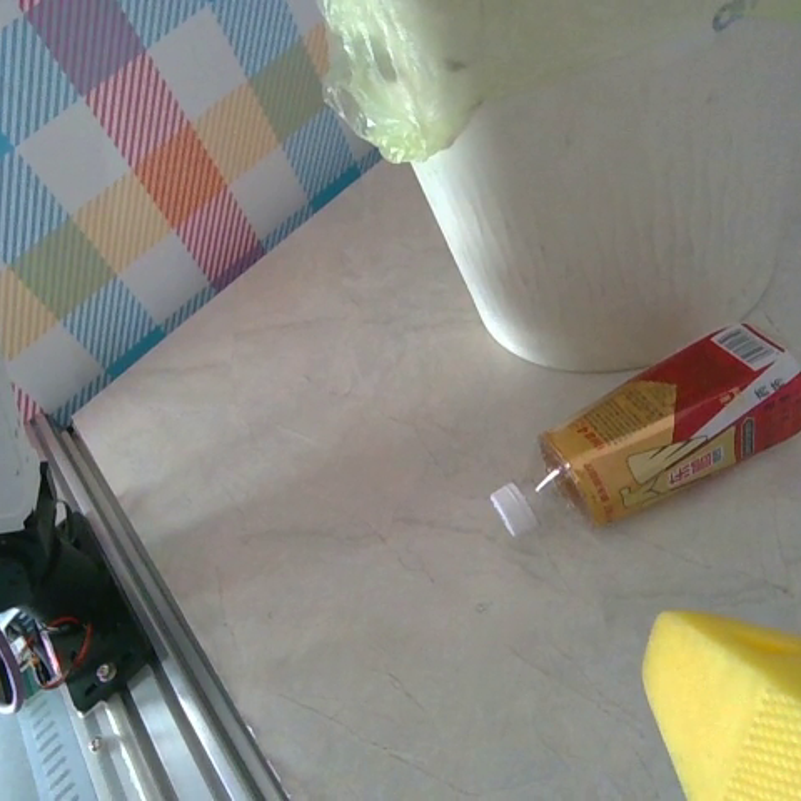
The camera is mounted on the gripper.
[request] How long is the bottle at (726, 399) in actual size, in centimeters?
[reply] ~17.9 cm.
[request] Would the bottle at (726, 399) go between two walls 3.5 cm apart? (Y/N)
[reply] N.
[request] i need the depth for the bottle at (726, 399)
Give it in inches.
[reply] ~14.0 in.
